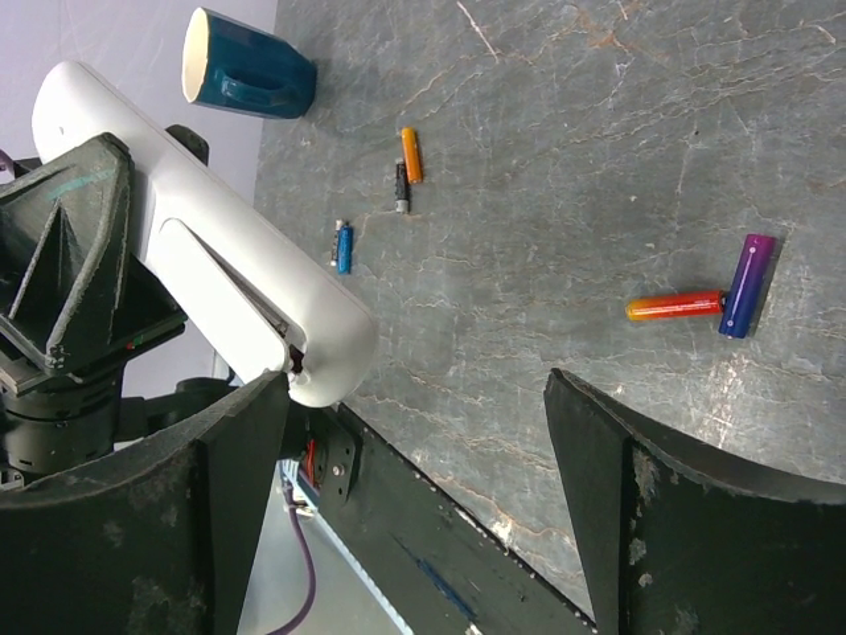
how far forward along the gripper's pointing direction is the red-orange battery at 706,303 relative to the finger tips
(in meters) The red-orange battery at 706,303 is 0.06 m ahead.
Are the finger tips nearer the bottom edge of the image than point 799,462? No.
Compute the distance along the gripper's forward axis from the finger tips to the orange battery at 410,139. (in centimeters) 27 cm forward.
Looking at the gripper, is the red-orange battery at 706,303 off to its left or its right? Hmm, right.
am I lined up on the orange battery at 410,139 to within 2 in No
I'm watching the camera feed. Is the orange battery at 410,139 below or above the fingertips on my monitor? In the 2D image, the orange battery at 410,139 is above the fingertips.
